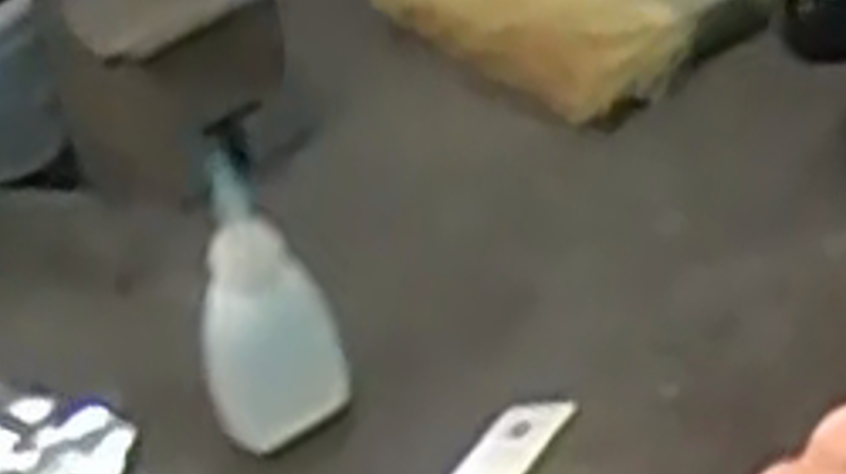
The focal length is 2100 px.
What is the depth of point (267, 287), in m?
0.539
